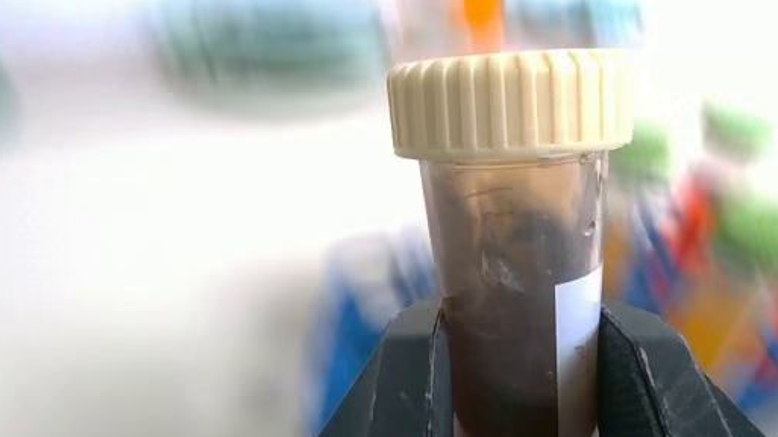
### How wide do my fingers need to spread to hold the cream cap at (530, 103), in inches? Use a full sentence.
The true width of the cream cap at (530, 103) is 0.5 inches.

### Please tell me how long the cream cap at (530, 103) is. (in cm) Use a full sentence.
The longest visible dimension of the cream cap at (530, 103) is 3.2 centimetres.

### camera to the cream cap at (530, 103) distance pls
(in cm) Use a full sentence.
In camera coordinates, the cream cap at (530, 103) has a depth of 7.2 centimetres.

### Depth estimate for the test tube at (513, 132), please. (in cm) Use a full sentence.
Relative to the camera, the test tube at (513, 132) sits at a depth of 7.4 centimetres.

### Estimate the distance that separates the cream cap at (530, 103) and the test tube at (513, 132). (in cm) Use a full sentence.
The cream cap at (530, 103) and the test tube at (513, 132) are 0.4 centimetres apart.

